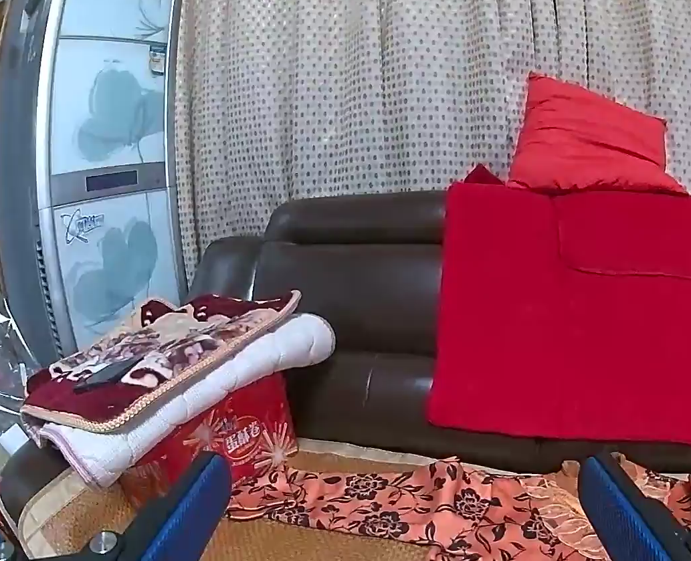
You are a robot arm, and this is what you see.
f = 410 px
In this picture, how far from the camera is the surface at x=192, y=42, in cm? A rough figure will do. It's 125 cm away.
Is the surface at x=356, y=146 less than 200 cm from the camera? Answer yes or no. yes
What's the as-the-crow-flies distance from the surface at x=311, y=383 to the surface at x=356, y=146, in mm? approx 692 mm
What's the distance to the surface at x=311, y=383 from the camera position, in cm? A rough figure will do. Maybe 82 cm.
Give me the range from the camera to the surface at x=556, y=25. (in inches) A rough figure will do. The depth is 37 in.
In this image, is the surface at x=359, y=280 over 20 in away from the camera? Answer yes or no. yes
